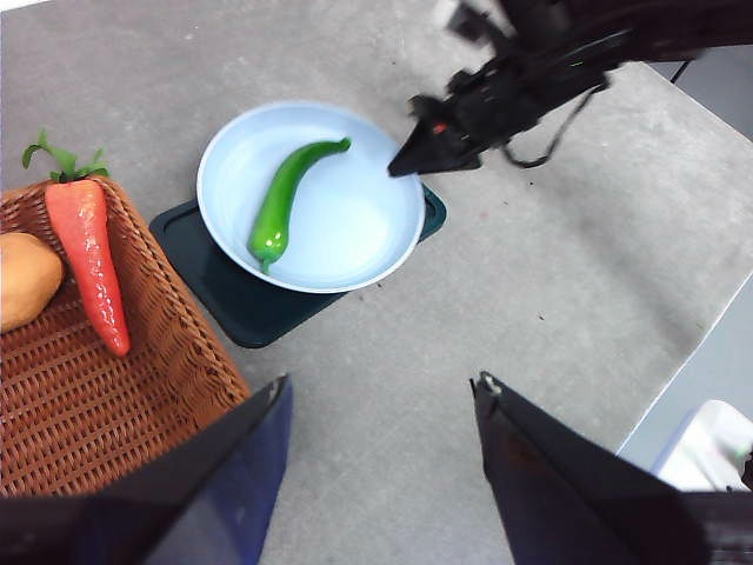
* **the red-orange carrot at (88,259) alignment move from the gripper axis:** 0.222 metres to the left, 0.053 metres down
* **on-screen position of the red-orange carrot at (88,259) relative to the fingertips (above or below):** above
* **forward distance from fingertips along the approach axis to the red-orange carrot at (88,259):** 0.269 metres
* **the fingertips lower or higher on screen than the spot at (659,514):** higher
